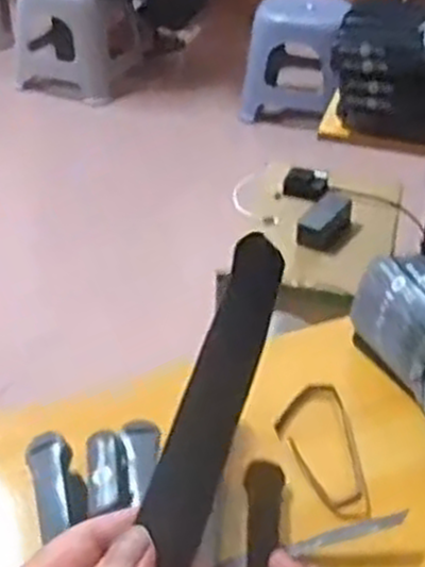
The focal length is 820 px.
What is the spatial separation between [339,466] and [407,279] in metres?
0.162

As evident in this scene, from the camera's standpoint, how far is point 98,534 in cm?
31.7

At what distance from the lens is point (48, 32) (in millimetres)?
2345

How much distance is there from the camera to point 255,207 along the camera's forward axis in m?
1.494

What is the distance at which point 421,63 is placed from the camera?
0.989 m

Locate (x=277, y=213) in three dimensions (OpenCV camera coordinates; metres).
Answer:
(0.120, -0.127, 1.485)

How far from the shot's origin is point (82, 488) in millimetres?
561

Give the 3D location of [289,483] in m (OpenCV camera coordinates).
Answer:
(0.056, 0.143, 0.594)

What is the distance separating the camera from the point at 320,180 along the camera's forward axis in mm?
1546

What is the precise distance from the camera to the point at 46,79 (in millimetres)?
2409

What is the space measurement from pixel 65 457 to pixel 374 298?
0.280m

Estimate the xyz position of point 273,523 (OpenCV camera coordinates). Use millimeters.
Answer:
(42, 161, 557)

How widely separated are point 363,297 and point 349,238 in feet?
2.356

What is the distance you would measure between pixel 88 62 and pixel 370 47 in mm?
1431

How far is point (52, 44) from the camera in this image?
7.819 feet

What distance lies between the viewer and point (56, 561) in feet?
1.001
